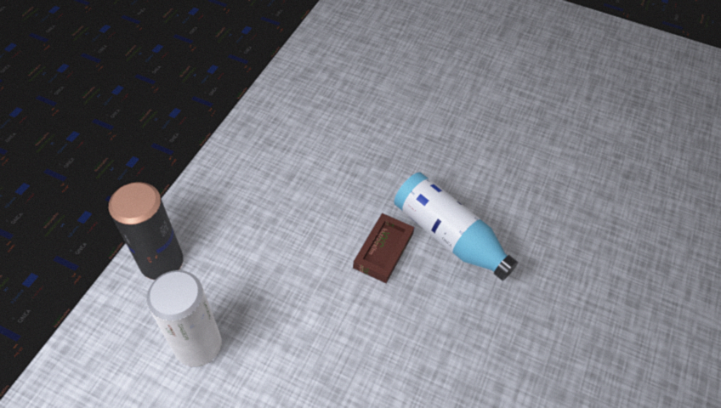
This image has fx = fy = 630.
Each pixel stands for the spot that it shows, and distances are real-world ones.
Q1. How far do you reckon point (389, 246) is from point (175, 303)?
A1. 28.7 centimeters.

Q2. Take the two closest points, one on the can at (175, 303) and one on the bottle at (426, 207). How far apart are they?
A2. 26.6 centimeters.

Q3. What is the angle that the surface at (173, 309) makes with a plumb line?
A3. 88°.

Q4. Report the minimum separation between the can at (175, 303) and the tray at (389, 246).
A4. 17.6 centimeters.

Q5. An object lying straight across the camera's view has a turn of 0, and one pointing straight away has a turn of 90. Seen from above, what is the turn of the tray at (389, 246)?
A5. 63°.

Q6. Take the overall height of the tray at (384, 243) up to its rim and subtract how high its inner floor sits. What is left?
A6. 0.9 centimeters.

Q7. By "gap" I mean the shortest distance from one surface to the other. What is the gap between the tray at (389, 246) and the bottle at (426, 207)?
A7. 0.6 centimeters.

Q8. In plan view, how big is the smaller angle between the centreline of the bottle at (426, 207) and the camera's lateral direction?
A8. 45°.

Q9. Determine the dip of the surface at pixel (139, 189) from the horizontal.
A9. 0°.

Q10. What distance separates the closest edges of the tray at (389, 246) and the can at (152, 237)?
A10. 20.7 centimeters.

